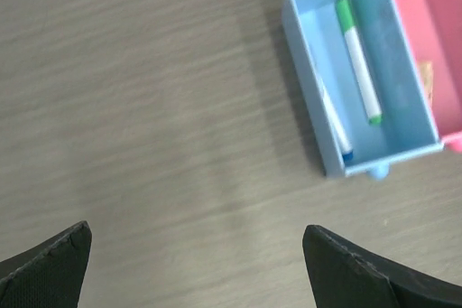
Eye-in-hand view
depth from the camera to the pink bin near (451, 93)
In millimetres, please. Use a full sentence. From where the picture was taken, the pink bin near (451, 93) is about 335 millimetres away.
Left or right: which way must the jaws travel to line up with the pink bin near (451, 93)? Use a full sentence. The pink bin near (451, 93) is positioned to the gripper's right.
